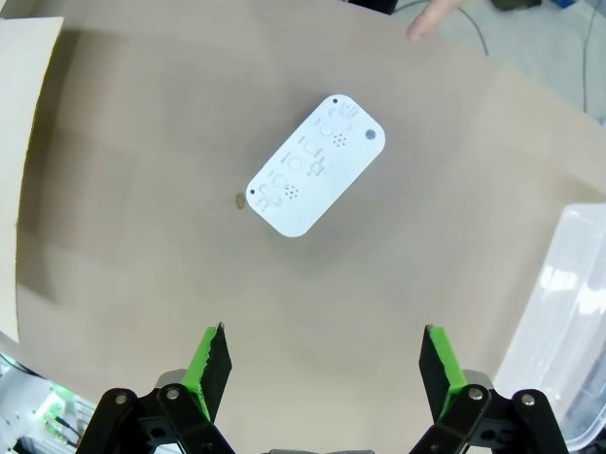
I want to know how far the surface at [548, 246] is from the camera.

14.7 inches

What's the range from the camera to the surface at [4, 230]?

10.3 inches

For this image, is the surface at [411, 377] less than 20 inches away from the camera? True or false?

true

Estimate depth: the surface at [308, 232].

14.6 inches

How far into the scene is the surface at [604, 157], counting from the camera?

13.8 inches

